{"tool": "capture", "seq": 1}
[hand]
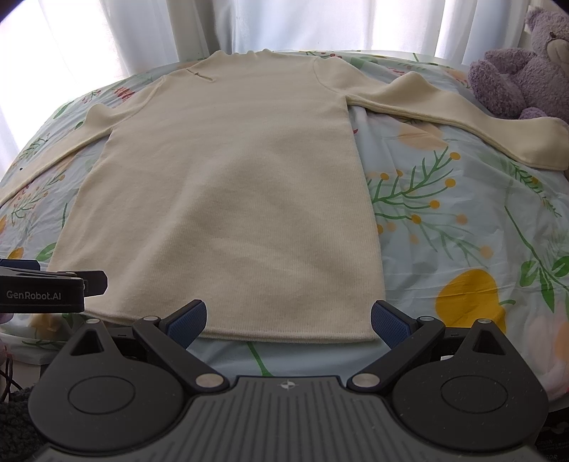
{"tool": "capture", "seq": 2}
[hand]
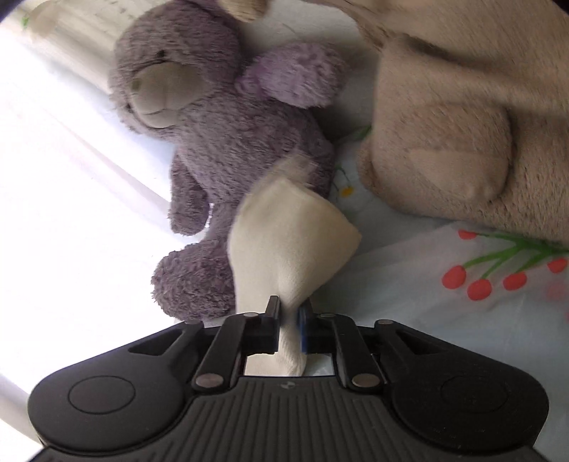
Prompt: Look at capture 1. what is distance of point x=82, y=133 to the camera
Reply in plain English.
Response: That's 39.9 cm.

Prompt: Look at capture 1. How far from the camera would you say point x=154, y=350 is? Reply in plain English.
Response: I'd estimate 6.6 cm.

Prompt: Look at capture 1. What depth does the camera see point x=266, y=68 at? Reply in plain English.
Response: 42.6 cm or so.

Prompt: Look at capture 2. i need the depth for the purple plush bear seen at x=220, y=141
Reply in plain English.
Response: 24.1 cm, roughly.

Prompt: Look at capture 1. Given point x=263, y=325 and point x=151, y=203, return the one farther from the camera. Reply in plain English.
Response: It's point x=151, y=203.

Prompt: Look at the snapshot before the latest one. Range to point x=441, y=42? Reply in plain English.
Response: I'd estimate 44.3 cm.

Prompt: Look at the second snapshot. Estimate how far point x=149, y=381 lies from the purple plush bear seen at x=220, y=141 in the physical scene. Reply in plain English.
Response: Roughly 23.3 cm in a straight line.

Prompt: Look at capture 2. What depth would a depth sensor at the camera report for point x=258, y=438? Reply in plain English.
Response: Around 3.9 cm.

